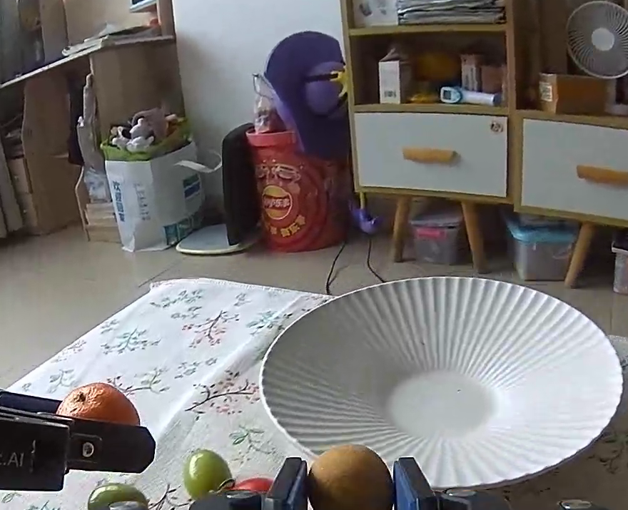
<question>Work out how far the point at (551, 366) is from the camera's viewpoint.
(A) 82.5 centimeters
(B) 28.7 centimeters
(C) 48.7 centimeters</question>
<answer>(B) 28.7 centimeters</answer>
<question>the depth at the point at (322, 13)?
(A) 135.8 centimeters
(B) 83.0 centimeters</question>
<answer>(A) 135.8 centimeters</answer>
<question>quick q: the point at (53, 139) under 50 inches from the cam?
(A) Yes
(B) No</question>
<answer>(B) No</answer>
